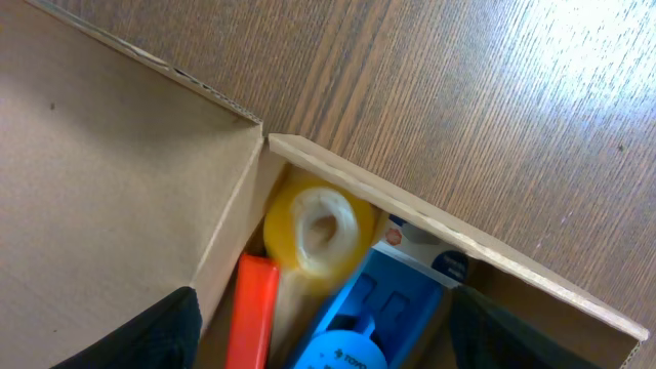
In the wrist image, what vertical offset does the orange marker have from the end effector's pointing axis (meters)? Answer in JSON. Count up as positive.
=> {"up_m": -0.066}
gripper to the orange marker: go left or go right? Answer in JSON.
=> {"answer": "left"}
Is the yellow tape roll within a radius of 0.04 meters around the gripper fingertips? Answer in JSON.
=> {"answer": false}
